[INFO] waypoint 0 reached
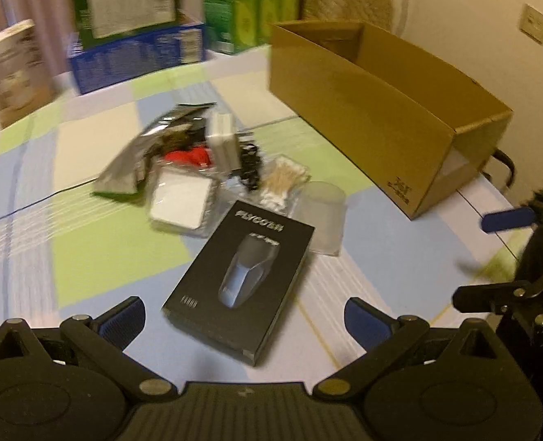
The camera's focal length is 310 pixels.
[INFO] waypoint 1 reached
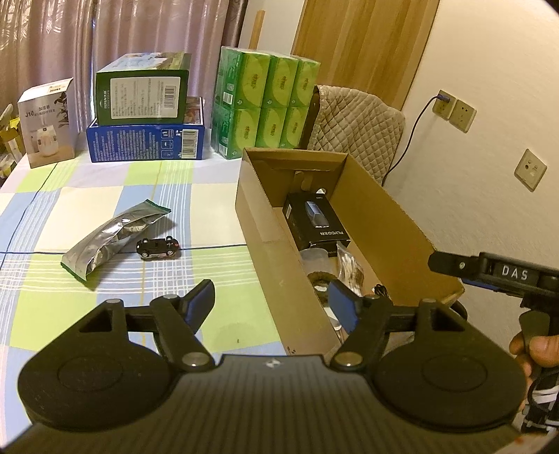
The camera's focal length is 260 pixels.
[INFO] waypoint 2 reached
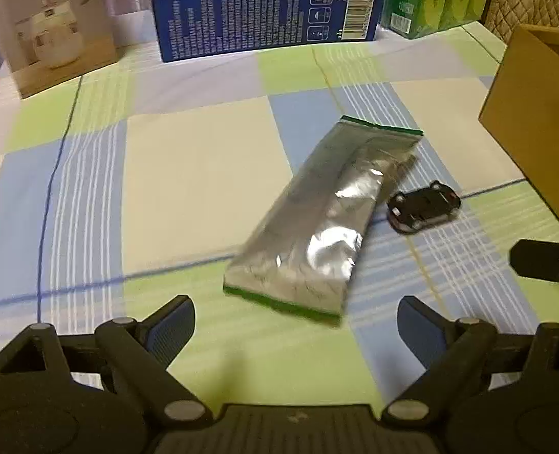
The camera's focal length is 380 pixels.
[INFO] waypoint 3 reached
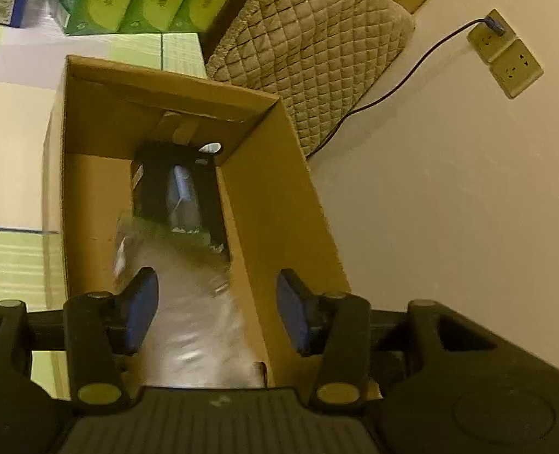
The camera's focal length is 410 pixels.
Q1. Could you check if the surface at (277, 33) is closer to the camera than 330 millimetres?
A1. no

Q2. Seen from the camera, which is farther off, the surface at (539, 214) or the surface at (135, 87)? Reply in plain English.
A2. Probably the surface at (539, 214).

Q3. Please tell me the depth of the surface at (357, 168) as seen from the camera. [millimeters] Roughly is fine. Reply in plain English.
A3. Roughly 955 millimetres.

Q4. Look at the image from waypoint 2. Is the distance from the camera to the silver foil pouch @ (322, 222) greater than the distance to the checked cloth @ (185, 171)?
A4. no

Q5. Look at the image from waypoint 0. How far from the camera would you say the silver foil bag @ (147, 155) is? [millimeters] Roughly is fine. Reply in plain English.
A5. 328 millimetres from the camera.

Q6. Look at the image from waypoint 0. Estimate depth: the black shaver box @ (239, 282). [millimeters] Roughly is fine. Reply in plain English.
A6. Looks like 233 millimetres.

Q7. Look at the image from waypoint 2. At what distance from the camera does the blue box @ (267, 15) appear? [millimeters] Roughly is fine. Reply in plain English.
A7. Close to 400 millimetres.

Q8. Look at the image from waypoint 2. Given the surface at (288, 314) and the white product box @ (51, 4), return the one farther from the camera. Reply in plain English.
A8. That would be the white product box @ (51, 4).

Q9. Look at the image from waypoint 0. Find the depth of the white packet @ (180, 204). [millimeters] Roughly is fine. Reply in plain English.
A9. The white packet @ (180, 204) sits about 299 millimetres away.

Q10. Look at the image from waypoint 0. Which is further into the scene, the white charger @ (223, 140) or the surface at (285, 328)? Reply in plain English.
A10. It would be the white charger @ (223, 140).

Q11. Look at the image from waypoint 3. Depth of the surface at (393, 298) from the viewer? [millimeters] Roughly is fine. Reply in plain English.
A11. I'd estimate 868 millimetres.

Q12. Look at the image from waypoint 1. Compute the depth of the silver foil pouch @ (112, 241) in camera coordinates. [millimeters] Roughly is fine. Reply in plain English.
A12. The camera is 321 millimetres from the silver foil pouch @ (112, 241).

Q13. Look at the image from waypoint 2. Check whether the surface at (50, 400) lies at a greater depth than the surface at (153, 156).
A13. no

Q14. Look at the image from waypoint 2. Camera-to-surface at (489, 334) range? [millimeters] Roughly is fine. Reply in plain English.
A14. Close to 87 millimetres.

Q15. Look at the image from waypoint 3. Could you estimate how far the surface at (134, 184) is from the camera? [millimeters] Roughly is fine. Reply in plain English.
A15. The surface at (134, 184) sits about 379 millimetres away.

